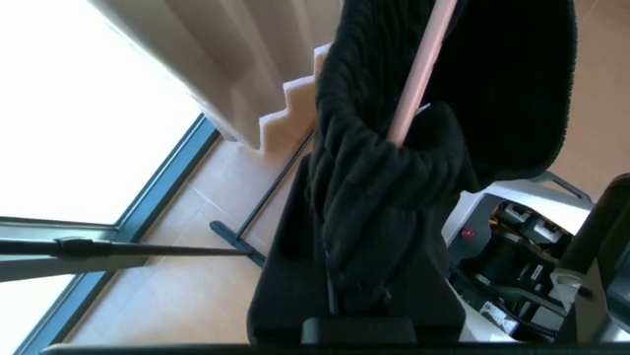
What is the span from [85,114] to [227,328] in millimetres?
847

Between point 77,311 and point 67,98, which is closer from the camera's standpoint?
point 67,98

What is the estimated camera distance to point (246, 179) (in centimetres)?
129.0

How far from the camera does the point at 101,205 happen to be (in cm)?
114.2

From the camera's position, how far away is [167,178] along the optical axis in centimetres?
126.5

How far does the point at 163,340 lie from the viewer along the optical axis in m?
1.176

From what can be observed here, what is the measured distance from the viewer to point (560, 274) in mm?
430

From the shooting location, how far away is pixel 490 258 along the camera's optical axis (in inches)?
36.28

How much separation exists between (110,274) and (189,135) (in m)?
0.633

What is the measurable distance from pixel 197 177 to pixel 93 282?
55.0 centimetres

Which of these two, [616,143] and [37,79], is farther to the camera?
[616,143]

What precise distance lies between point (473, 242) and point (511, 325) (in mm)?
250

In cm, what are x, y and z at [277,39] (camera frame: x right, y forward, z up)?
(-11.6, 106.3, 45.7)

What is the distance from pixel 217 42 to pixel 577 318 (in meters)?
0.875

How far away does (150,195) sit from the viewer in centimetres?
126.4

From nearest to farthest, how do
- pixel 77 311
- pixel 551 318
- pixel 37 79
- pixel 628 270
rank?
pixel 628 270 < pixel 37 79 < pixel 551 318 < pixel 77 311

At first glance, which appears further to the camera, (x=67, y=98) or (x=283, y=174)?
(x=283, y=174)

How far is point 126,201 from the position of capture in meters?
1.240

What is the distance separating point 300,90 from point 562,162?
103.2cm

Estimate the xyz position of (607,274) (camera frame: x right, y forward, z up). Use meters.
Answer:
(0.310, 0.332, -0.101)

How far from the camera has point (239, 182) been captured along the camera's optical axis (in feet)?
4.232

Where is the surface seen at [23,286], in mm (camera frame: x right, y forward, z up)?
(-883, 972, -332)

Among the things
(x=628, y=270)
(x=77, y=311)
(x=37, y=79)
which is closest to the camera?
(x=628, y=270)
